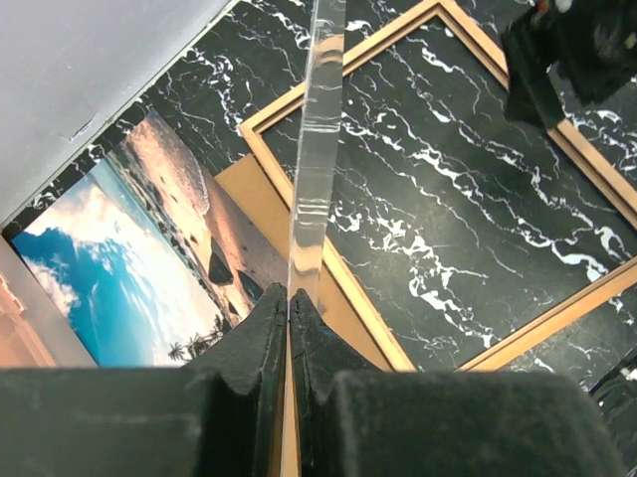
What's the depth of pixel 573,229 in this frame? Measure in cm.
51.5 cm.
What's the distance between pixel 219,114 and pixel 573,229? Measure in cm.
48.7 cm.
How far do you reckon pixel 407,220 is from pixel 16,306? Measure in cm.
48.6 cm.
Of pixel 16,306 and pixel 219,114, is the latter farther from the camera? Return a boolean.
True
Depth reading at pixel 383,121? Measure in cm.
58.1 cm.
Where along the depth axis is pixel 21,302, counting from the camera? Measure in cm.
49.8 cm.
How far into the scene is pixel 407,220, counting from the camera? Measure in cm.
54.7 cm.
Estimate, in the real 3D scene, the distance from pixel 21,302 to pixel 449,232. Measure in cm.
52.9 cm.
